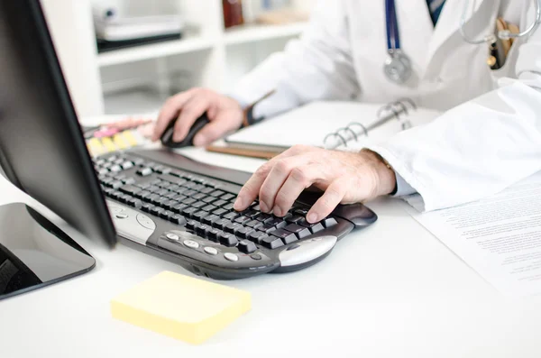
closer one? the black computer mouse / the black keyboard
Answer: The black keyboard.
